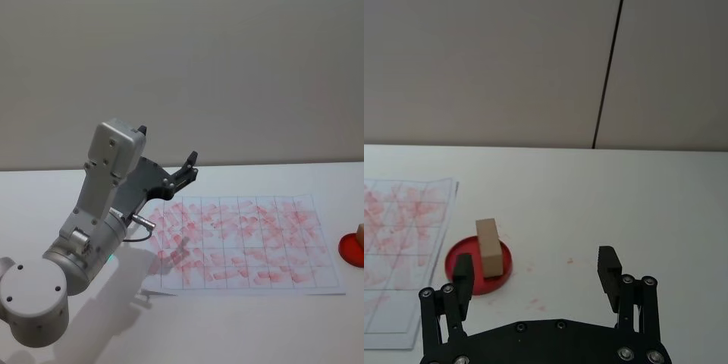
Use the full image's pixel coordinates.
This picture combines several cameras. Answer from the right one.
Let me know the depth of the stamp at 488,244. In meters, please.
0.254 meters

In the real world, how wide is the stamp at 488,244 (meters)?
0.018 meters

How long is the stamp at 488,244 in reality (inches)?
2.0 inches

